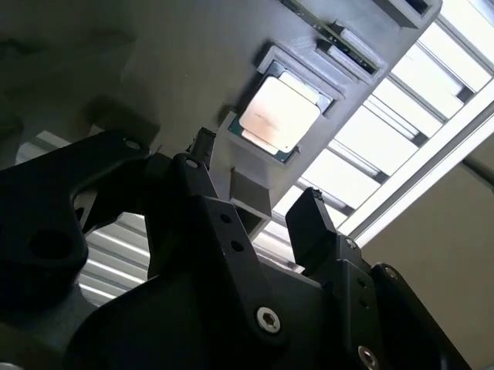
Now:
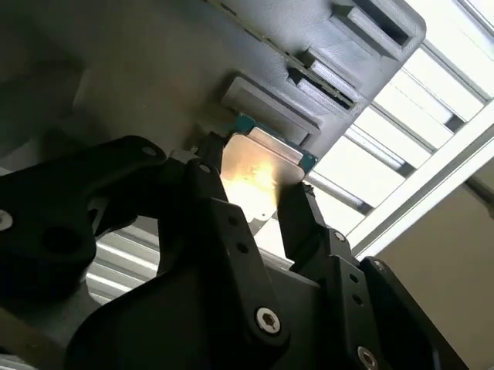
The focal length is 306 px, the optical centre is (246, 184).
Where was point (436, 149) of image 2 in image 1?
[447, 119]
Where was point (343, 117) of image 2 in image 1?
[367, 81]
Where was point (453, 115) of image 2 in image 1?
[464, 86]
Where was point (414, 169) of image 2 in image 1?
[427, 139]
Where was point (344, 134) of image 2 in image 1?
[363, 104]
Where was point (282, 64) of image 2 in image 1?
[311, 36]
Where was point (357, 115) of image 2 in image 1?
[379, 81]
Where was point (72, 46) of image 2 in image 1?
[126, 17]
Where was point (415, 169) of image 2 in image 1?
[428, 138]
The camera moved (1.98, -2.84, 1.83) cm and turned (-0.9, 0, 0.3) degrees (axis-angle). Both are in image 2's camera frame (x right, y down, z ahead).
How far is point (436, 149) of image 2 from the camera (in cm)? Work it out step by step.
Match in image 1: (447, 119)
Lens distortion: small
Without the rotation = (447, 119) rotated by (0.9, 0, -0.3) degrees = (447, 113)
Parallax in y = 113 - 149 = -36 px
Pixels from centre = 113 - 184 = -71 px
Depth = (focal length × move down - pixels from centre × move ahead) / parallax = (306 × (-2.84) - (-71) × 1.83) / (-36) = (-869.04 - (-129.93)) / (-36) = -739.11 / (-36) = 20.5 cm
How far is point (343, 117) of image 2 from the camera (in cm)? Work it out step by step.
Match in image 1: (367, 81)
Lens distortion: small
Without the rotation = (367, 81) rotated by (0.9, 0, -0.3) degrees = (367, 75)
Parallax in y = 75 - 117 = -42 px
Pixels from centre = 75 - 184 = -109 px
Depth = (focal length × move down - pixels from centre × move ahead) / parallax = (306 × (-2.84) - (-109) × 1.83) / (-42) = (-869.04 - (-199.47)) / (-42) = -669.57 / (-42) = 15.9 cm
